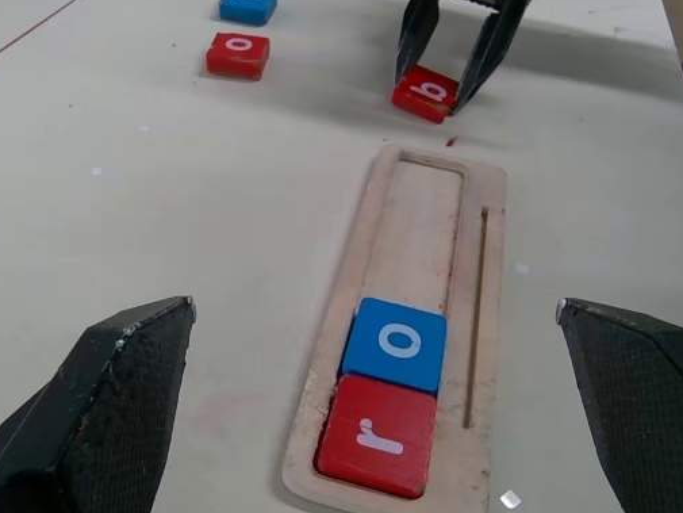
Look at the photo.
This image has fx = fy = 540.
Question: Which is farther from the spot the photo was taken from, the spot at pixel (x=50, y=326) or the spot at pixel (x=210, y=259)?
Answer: the spot at pixel (x=210, y=259)

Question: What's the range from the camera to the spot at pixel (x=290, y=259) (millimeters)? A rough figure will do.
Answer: 211 millimeters

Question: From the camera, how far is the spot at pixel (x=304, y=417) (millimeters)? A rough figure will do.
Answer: 161 millimeters

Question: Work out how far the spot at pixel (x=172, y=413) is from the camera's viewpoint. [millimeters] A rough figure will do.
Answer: 90 millimeters

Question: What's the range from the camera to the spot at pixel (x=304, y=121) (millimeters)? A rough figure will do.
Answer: 276 millimeters

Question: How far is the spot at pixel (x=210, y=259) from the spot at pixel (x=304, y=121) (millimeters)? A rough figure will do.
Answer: 104 millimeters

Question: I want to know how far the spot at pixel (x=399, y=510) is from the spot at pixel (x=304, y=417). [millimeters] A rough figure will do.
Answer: 38 millimeters

